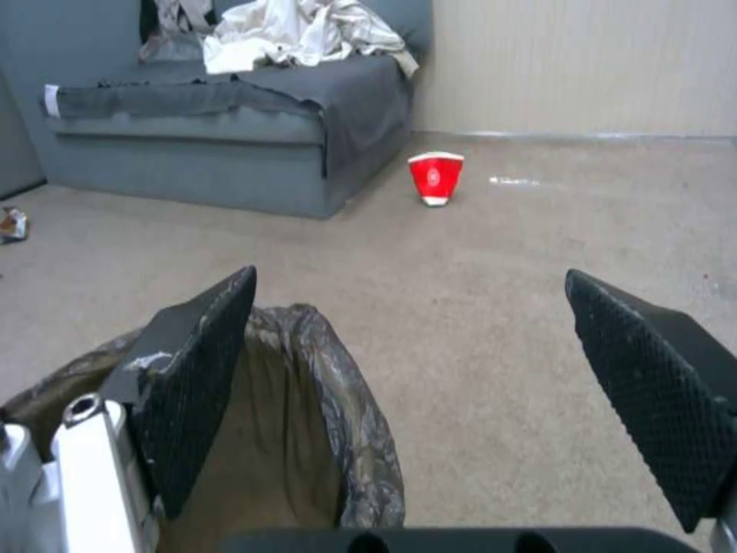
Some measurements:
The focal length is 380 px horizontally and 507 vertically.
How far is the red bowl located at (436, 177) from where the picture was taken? 1038 mm.
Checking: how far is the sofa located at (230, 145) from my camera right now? 1084 mm.
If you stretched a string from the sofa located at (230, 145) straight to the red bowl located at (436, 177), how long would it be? 592 mm.
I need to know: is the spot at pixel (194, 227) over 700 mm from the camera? Yes.
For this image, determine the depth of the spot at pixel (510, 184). 1130 mm.
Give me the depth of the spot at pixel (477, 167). 1252 mm.
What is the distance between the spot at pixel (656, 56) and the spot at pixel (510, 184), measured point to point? 619 mm.
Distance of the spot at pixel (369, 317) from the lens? 731 mm.
